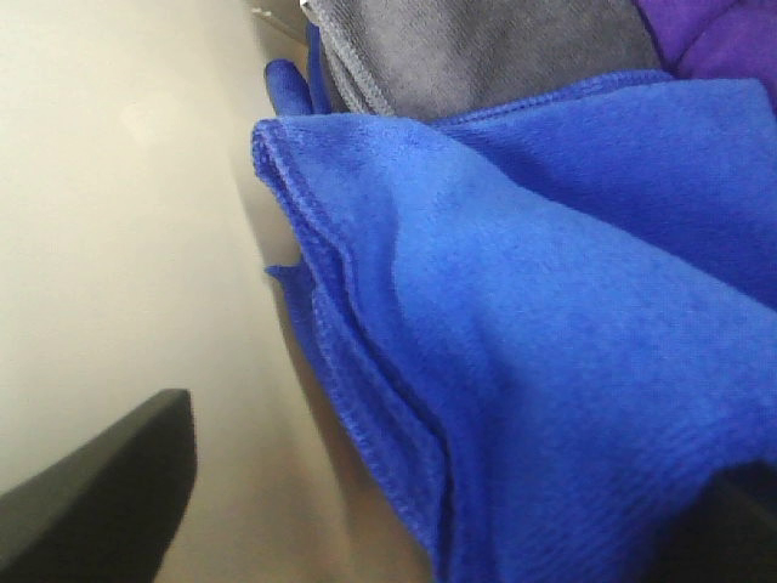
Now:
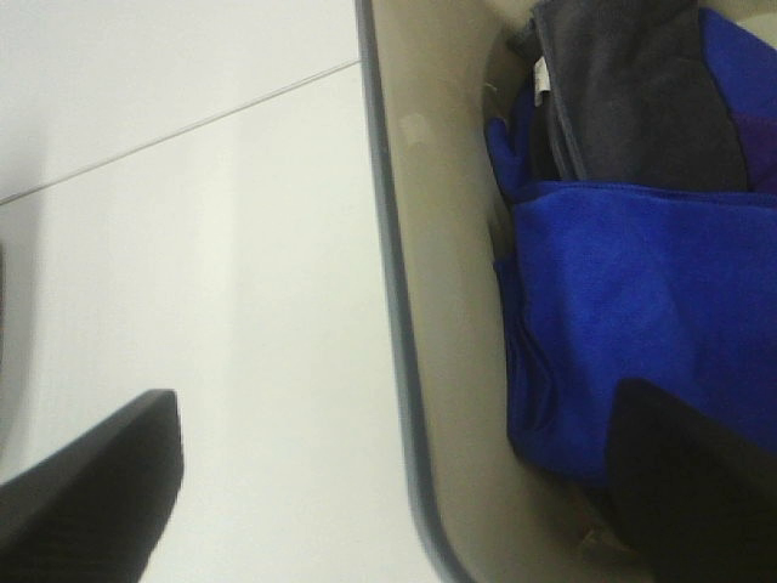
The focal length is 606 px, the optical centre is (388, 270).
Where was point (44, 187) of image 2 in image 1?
out of view
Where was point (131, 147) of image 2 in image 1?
out of view
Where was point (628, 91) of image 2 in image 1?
out of view
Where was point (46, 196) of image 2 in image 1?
out of view
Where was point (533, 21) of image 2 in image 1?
out of view
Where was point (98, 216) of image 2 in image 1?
out of view
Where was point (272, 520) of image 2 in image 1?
out of view
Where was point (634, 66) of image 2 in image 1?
out of view
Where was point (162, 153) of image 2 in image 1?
out of view
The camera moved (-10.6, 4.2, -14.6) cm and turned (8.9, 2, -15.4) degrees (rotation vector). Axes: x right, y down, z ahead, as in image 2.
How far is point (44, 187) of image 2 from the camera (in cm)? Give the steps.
In image 1: out of view, so can't triangulate
Estimated depth: about 61.9 cm
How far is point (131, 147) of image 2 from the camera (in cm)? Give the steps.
In image 1: out of view, so can't triangulate
Estimated depth: about 58.5 cm
